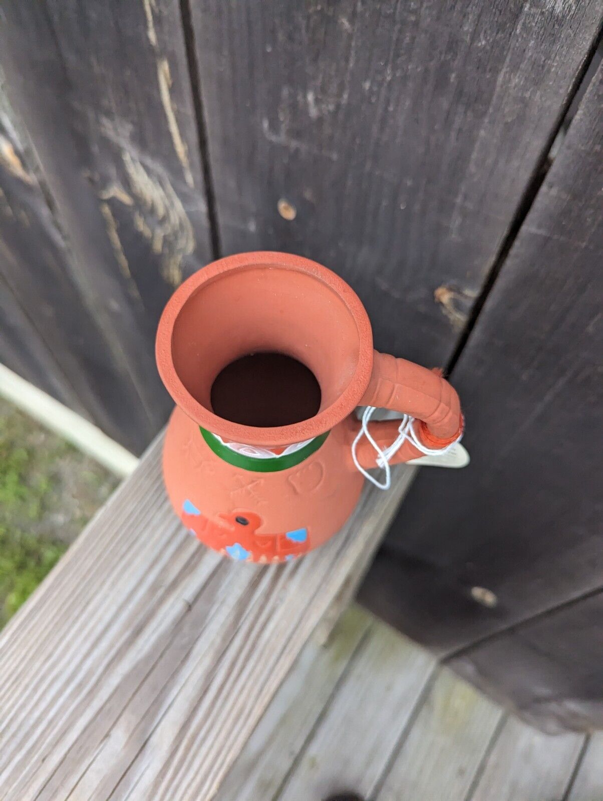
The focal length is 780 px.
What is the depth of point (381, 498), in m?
0.379
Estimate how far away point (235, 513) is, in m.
0.311
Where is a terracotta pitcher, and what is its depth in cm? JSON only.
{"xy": [279, 404], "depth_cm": 31.7}
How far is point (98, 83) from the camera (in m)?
0.318
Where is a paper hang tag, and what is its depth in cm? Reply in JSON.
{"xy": [444, 458], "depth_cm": 34.5}
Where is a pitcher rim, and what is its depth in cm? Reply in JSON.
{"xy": [271, 432], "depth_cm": 25.3}
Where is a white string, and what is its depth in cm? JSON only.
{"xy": [391, 449], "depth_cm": 30.4}
